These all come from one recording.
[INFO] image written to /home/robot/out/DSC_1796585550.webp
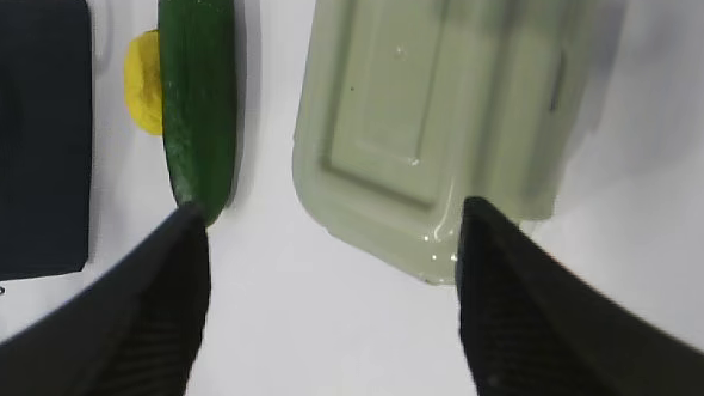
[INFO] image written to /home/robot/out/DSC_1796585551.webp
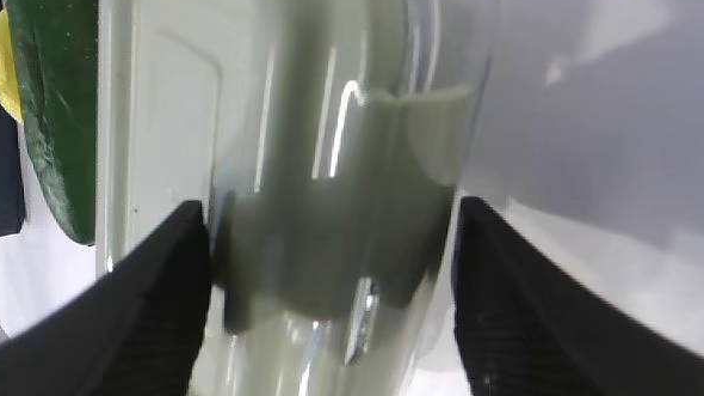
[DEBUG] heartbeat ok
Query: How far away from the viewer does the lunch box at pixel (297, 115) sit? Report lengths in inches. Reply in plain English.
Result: Depth: 3.7 inches.
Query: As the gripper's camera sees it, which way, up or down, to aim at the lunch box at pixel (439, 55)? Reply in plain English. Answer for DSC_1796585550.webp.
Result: Head up to aim at the lunch box at pixel (439, 55).
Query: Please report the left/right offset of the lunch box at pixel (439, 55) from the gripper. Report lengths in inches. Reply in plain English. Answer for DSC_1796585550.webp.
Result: It's 1.4 inches to the right.
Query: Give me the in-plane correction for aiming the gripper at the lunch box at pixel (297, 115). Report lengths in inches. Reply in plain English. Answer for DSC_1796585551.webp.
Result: Roughly 0.2 inches to the left and 1.3 inches up.
